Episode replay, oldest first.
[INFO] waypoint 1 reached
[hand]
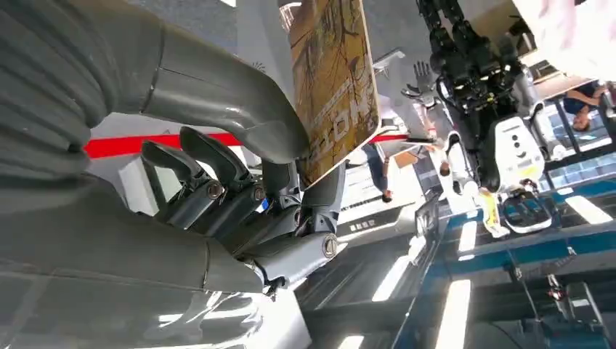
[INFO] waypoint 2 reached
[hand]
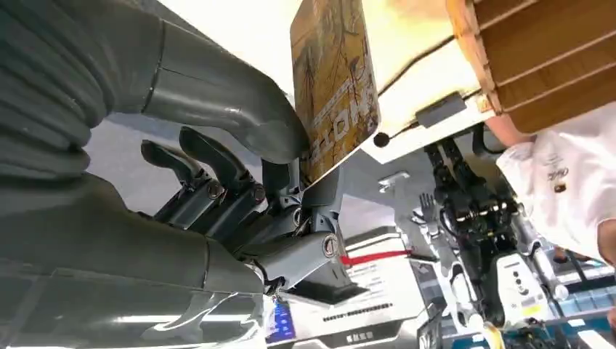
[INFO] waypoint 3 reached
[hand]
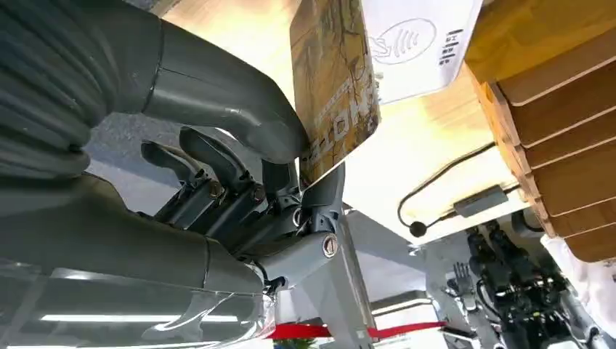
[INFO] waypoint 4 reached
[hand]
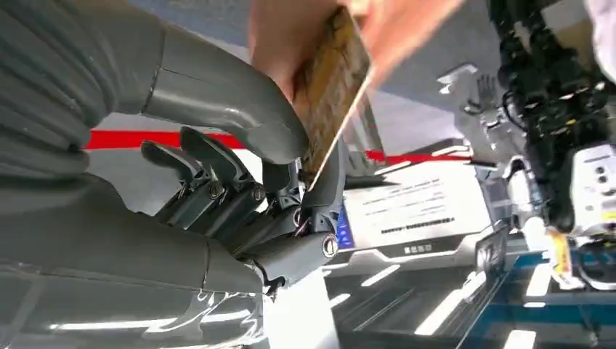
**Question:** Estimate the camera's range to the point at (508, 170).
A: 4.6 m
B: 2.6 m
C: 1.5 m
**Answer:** C: 1.5 m

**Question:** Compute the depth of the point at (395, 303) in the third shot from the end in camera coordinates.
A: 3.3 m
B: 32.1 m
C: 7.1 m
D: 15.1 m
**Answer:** C: 7.1 m

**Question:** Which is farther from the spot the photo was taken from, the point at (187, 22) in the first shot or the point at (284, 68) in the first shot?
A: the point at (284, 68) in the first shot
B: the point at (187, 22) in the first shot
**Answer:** B: the point at (187, 22) in the first shot

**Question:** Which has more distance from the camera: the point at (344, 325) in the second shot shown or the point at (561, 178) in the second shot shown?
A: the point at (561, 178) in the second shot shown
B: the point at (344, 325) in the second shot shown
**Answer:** B: the point at (344, 325) in the second shot shown

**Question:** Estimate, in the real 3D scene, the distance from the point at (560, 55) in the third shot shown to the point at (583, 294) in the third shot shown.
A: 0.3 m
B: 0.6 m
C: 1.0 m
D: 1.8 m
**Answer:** C: 1.0 m

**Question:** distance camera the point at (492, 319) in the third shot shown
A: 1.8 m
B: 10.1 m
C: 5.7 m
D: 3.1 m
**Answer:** A: 1.8 m

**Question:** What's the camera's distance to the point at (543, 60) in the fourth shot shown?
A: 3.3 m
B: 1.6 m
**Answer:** B: 1.6 m

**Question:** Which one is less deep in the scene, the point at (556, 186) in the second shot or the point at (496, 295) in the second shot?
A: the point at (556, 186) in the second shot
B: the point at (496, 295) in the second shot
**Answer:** A: the point at (556, 186) in the second shot

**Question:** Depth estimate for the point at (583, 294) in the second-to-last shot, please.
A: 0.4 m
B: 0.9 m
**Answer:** B: 0.9 m

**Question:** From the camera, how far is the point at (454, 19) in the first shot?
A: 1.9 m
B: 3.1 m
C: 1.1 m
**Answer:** A: 1.9 m

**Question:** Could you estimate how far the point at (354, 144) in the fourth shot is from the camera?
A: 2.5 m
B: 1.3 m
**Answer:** B: 1.3 m

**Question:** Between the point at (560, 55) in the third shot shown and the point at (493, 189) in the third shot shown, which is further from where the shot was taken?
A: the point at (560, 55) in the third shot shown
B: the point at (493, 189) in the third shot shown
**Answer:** B: the point at (493, 189) in the third shot shown

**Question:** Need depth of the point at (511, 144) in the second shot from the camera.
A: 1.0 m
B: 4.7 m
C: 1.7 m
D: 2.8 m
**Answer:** A: 1.0 m

